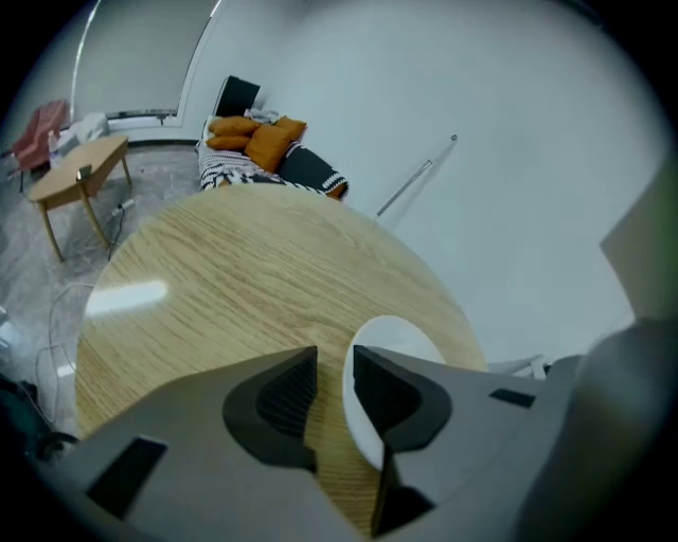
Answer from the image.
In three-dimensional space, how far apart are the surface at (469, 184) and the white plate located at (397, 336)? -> Approx. 71 cm.
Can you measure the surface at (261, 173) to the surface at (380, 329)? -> Approx. 122 cm.
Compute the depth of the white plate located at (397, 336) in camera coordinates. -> Approx. 15 cm.
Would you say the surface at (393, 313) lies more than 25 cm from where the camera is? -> Nope.
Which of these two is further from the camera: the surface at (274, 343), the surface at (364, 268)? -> The surface at (364, 268).
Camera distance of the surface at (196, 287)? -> Approx. 9 cm.
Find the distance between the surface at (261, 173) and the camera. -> Approx. 93 cm.
